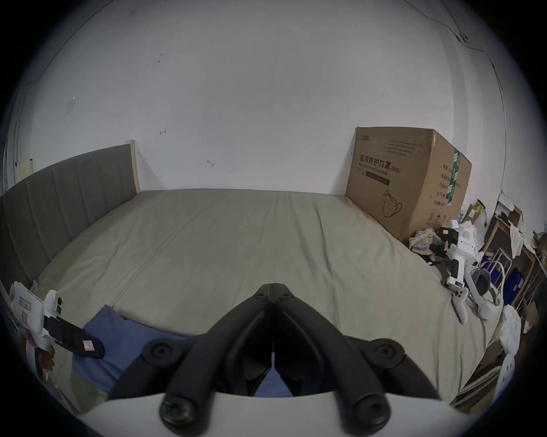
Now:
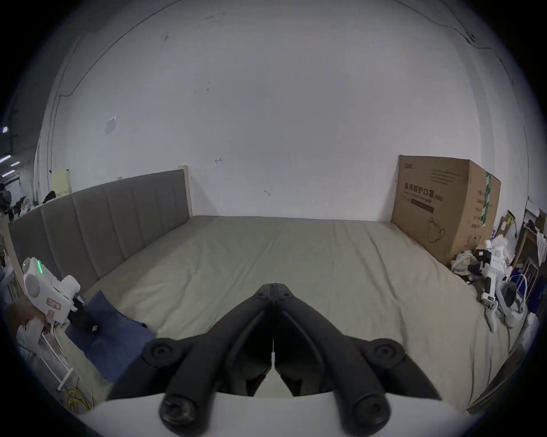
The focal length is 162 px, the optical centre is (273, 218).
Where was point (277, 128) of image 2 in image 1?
[223, 97]
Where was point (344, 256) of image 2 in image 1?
[278, 226]
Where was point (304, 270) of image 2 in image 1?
[228, 240]
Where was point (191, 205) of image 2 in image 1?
[138, 181]
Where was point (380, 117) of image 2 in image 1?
[337, 88]
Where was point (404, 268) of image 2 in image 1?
[349, 241]
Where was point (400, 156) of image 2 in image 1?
[357, 128]
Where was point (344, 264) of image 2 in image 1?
[276, 234]
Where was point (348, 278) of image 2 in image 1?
[275, 249]
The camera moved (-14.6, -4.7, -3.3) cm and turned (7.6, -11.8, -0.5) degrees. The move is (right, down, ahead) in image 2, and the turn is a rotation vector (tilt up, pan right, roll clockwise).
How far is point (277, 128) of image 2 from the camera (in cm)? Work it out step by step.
Match in image 1: (223, 97)
Lens distortion: too large to triangulate
Depth by eye ≈ 89.5 cm
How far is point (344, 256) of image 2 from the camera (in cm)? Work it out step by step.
Match in image 1: (278, 226)
Lens distortion: too large to triangulate
Depth by eye ≈ 60.2 cm
